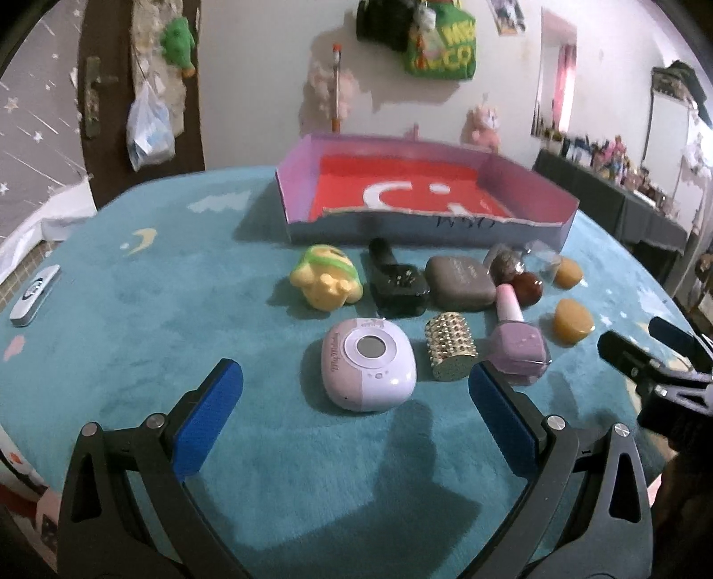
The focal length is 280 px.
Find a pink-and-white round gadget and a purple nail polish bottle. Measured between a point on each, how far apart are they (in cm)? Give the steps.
Pink-and-white round gadget: pixel (368, 363), depth ≈ 11.9 cm
Purple nail polish bottle: pixel (517, 339), depth ≈ 13.7 cm
Offset across the image ≈ 8.8 cm
Depth offset = 13.7 - 11.9 = 1.8 cm
Distance = √(offset across the image² + depth offset²) = √(8.8² + 1.8²) = 9.0 cm
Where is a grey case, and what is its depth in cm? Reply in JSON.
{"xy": [461, 283], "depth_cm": 17.9}
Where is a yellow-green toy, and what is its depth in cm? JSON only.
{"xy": [325, 281], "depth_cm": 15.6}
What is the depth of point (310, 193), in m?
0.338
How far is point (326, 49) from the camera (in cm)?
89.7
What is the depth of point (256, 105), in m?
1.042
